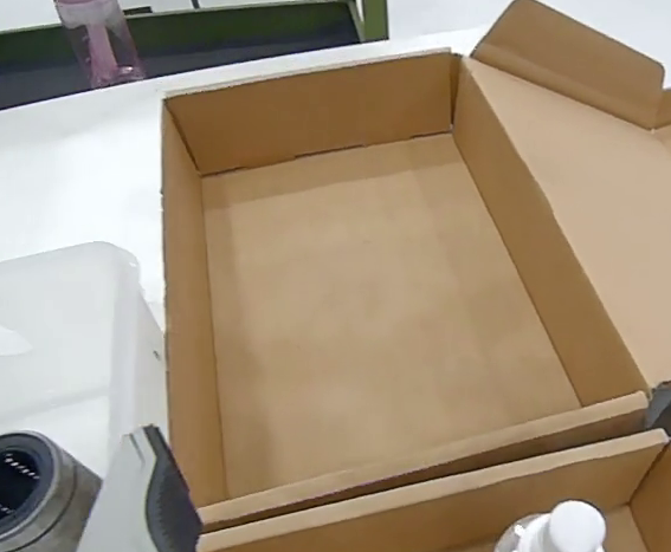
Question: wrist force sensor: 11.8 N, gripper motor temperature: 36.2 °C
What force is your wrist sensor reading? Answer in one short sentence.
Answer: My wrist force sensor reads 11.8 N.

Question: Of point (111,430) and point (651,265), which sits deeper in the scene?
Answer: Point (651,265).

Question: Give me the depth of the pink bottle at (84,11). Use cm.
Answer: 84.6 cm.

Question: what is distance of the black-cored bearing at (7,492) to the camera
Use cm.
Answer: 28.4 cm.

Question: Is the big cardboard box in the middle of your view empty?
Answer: Yes, it's empty.

Question: Tell me the distance from the camera to point (6,376). Use cm.
Answer: 35.5 cm.

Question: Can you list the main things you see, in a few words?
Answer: Cardboard boxes, translucent tub, metal cylinder, bottles

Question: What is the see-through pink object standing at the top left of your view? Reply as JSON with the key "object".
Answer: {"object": "bottle"}

